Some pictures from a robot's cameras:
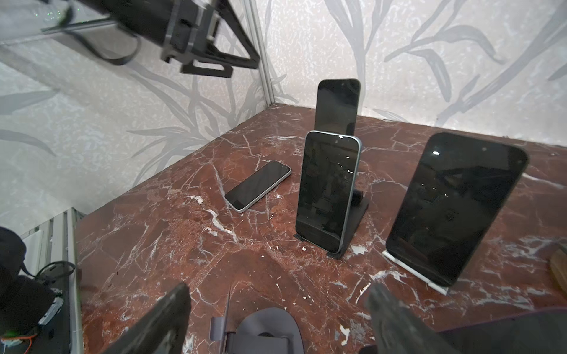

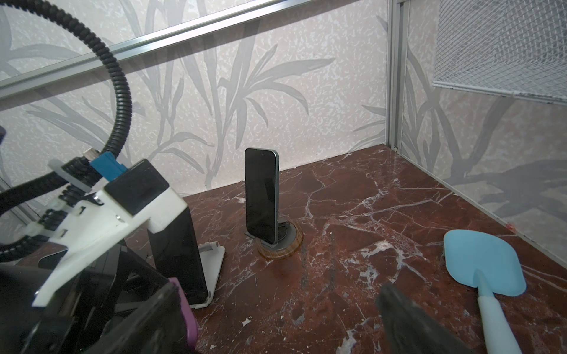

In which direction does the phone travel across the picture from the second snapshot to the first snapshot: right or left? right
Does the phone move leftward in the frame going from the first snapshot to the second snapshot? yes
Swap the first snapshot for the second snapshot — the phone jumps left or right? left
